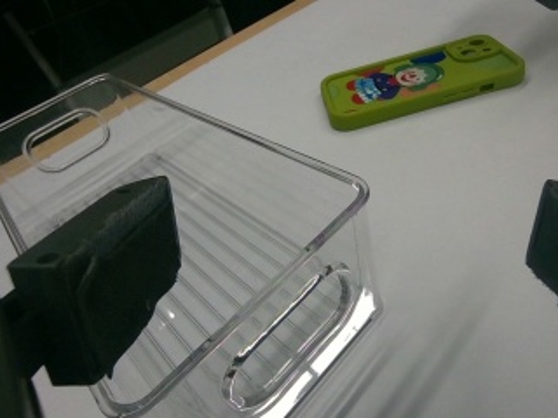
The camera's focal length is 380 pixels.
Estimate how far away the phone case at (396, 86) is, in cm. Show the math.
True size: about 15.1 cm
Opposite edges: (326, 106), (516, 54)
Apparent size = sqrt((516 - 326)^2 + (106 - 54)^2) = 197 px
Distance = focal length * true size / apparent size = 380 * 15.1 / 197 = 29.1 cm
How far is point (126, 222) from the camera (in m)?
0.074
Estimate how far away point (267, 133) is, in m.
0.310
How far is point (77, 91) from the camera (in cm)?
26.6
